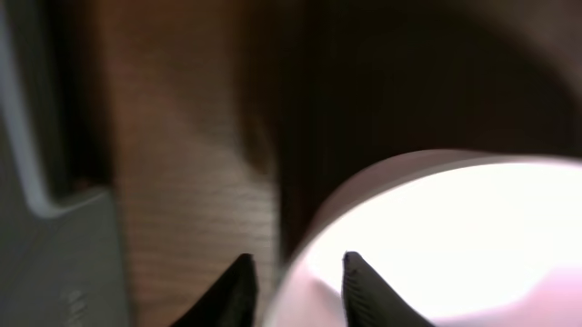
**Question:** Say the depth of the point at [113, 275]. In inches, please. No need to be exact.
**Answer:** 5

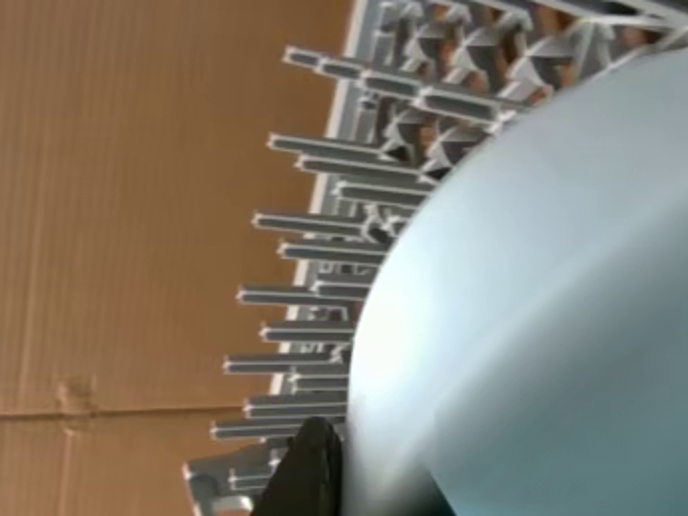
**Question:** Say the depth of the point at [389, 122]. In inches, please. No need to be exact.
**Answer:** 17

